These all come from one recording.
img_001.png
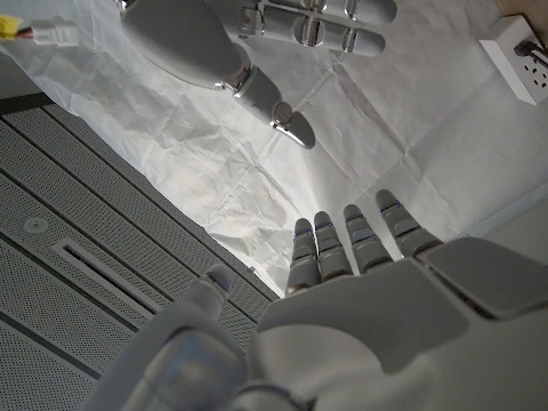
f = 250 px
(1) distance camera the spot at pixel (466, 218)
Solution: ~556 mm
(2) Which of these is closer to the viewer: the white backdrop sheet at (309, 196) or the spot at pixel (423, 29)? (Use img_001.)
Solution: the spot at pixel (423, 29)
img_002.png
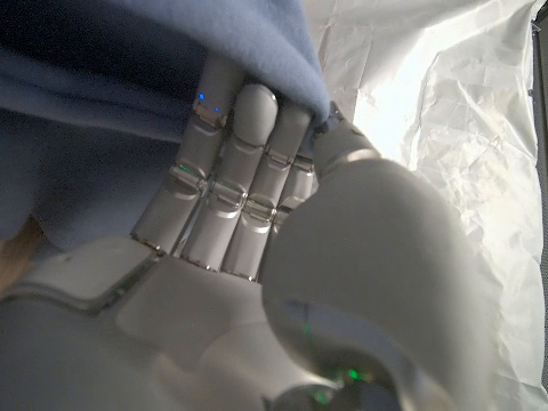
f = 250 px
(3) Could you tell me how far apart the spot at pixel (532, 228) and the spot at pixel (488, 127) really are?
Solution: ~243 mm
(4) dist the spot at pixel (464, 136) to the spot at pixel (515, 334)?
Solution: ~416 mm
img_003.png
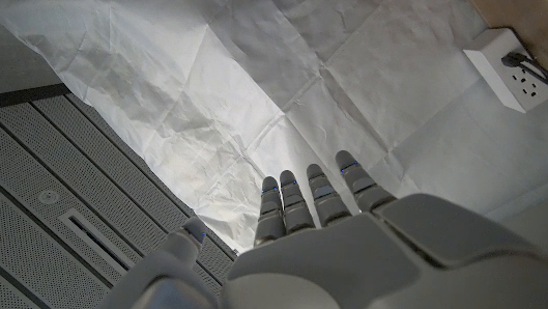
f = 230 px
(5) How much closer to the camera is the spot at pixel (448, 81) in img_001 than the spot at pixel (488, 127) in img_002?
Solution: 202 mm
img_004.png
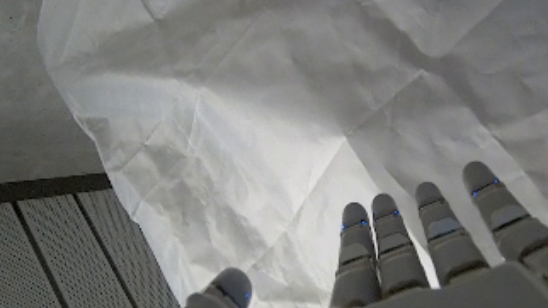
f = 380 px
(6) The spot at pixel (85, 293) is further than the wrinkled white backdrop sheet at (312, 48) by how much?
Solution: ~844 mm
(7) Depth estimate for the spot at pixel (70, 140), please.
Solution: ~1522 mm
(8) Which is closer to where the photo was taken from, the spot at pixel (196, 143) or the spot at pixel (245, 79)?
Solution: the spot at pixel (245, 79)
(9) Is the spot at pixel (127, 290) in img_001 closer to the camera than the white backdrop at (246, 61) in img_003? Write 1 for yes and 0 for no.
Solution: 0
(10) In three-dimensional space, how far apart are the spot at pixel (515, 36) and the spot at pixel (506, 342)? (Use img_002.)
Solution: ~757 mm
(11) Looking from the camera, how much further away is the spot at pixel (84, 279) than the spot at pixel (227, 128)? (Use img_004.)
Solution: ~772 mm
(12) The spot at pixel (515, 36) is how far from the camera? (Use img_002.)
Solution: ~779 mm
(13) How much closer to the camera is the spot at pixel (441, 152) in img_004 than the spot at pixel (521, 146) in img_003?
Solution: 100 mm
